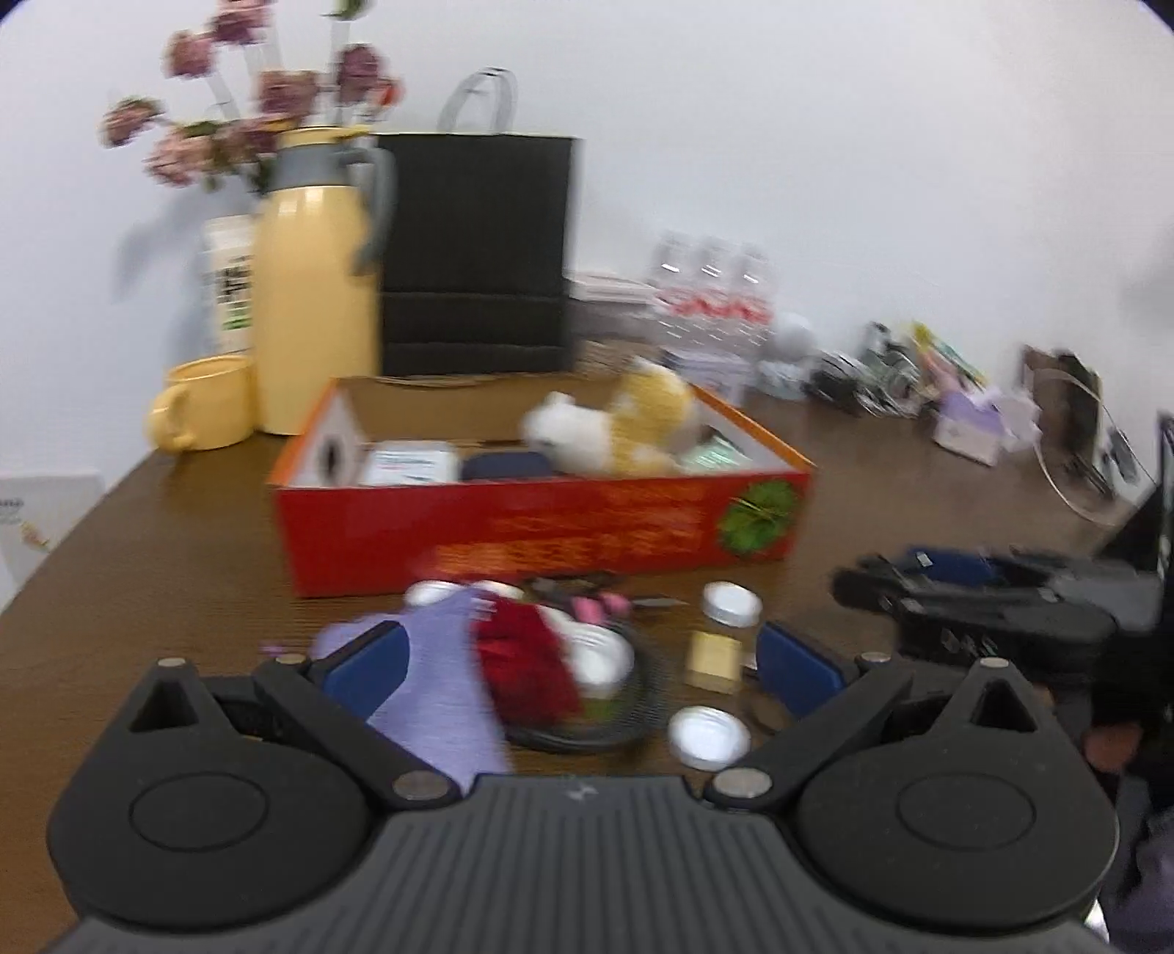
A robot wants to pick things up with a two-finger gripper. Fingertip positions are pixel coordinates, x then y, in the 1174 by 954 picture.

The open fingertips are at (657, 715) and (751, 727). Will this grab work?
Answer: No

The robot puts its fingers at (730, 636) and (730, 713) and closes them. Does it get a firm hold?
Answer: Yes

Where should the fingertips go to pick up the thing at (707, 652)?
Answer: [[670, 660], [754, 677]]

